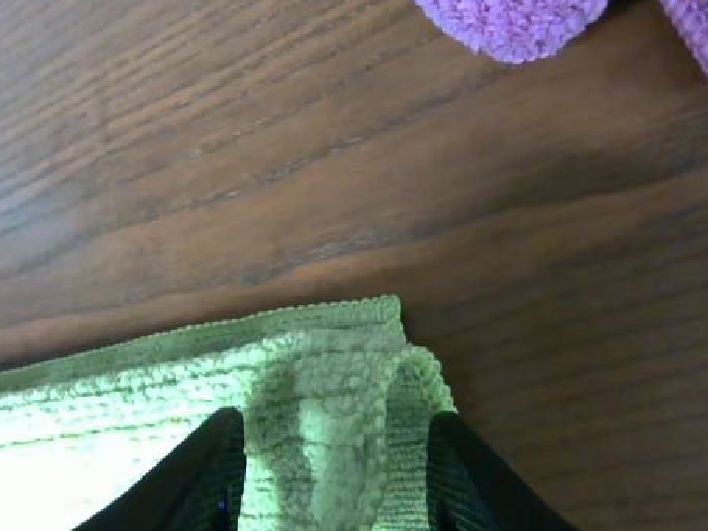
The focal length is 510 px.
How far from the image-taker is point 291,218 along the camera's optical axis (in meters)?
0.137

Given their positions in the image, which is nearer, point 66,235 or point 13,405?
point 13,405

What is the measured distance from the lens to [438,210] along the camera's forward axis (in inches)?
4.78

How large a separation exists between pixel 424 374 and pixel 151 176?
4.27 inches

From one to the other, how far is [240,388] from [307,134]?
2.74 inches

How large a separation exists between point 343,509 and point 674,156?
9.7 cm

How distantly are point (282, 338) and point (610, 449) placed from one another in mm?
72

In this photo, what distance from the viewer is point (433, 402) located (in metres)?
0.105

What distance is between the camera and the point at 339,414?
10.3 cm

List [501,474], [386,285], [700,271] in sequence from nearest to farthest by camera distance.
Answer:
1. [501,474]
2. [700,271]
3. [386,285]

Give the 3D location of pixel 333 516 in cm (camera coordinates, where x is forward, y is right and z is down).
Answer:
(10.0, -0.4, 5.0)

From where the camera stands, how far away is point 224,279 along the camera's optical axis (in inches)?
5.60

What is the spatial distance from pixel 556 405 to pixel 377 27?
0.104m

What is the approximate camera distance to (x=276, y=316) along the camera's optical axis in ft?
0.434

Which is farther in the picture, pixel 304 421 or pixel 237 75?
pixel 237 75

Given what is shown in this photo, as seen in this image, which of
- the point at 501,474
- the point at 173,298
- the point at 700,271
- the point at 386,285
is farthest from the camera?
the point at 173,298

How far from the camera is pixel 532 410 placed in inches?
4.24

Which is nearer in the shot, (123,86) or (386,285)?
(386,285)

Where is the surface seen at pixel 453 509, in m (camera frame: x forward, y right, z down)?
(0.078, 0.015, 0.037)

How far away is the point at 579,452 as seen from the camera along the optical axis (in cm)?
10.4

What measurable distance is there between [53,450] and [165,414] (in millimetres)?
45

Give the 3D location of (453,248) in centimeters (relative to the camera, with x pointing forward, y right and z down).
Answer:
(11.9, 2.3, -0.4)

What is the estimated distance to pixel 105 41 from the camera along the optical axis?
0.177 meters
